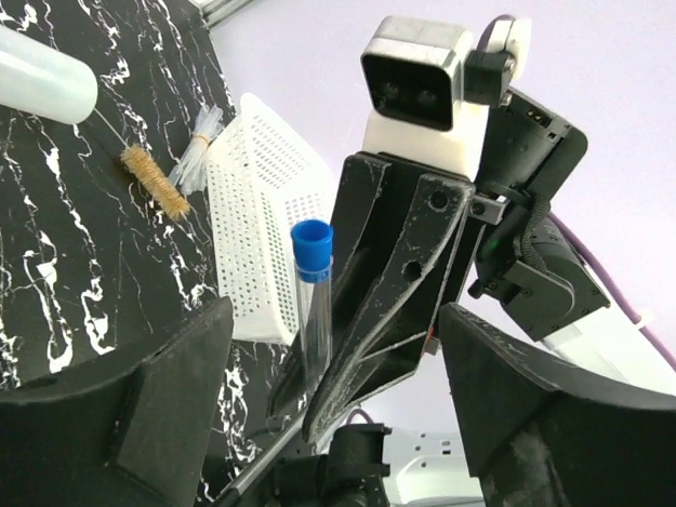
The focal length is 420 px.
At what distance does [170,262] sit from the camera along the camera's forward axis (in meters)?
0.474

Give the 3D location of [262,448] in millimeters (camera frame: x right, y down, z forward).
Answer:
(-92, 236, 506)

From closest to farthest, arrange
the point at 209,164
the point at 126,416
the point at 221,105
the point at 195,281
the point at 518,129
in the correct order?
the point at 126,416
the point at 518,129
the point at 195,281
the point at 209,164
the point at 221,105

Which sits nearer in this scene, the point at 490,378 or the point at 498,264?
the point at 490,378

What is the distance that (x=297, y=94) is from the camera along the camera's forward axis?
2.570ft

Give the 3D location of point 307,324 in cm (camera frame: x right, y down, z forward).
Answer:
(-1.1, 2.6, 15.2)

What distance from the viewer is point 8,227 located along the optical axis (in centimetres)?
32.7

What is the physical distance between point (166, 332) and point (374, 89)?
14.3 centimetres

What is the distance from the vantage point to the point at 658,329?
0.622 meters

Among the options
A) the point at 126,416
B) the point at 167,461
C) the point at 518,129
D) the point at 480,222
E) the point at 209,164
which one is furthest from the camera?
the point at 209,164

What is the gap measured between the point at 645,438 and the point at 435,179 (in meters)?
0.138

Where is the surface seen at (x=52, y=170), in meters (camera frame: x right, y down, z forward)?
(-0.258, -0.075, 0.379)

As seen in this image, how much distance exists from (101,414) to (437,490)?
1.408 ft

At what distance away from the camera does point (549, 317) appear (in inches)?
10.70

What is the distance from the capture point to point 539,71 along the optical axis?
64.6 centimetres

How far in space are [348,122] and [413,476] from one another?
572mm

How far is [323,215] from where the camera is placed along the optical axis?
0.743 metres

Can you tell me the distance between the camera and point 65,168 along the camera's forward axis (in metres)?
0.391

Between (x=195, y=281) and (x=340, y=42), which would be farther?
(x=340, y=42)

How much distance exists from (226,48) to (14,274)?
657mm

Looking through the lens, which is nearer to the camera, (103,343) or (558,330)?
(558,330)

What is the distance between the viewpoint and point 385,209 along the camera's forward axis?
0.664ft

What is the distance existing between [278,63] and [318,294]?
29.71 inches
